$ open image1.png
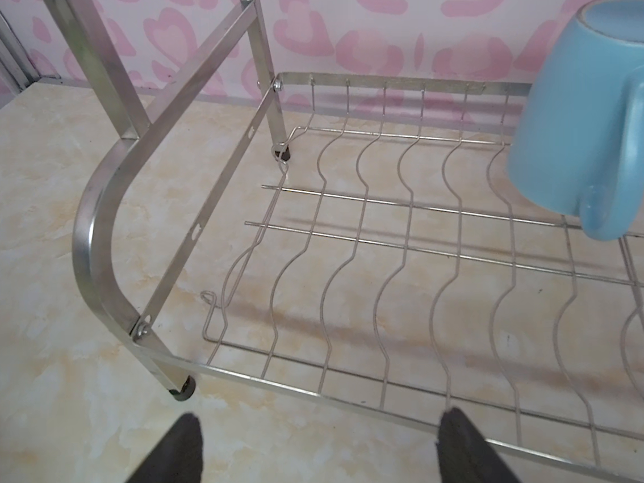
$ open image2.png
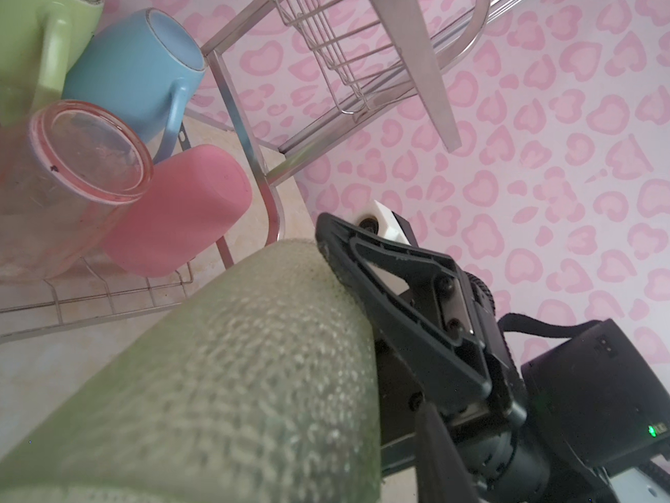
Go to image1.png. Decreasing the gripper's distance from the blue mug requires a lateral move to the right.
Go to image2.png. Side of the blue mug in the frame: left.
